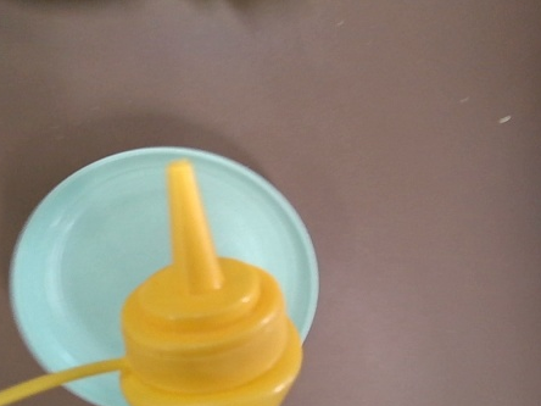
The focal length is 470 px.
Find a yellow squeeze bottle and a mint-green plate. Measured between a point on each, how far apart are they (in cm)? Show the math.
Yellow squeeze bottle: at (215, 351), depth: about 9.7 cm
Mint-green plate: at (95, 239), depth: about 31.0 cm
Difference across the image: about 10.8 cm
Depth difference = 31.0 - 9.7 = 21.3 cm
Straight-line distance = sqrt(difference across the image^2 + depth difference^2) = sqrt(10.8^2 + 21.3^2) = 23.9 cm
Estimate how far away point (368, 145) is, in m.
0.325
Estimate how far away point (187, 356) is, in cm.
9.7
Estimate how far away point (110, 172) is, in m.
0.283
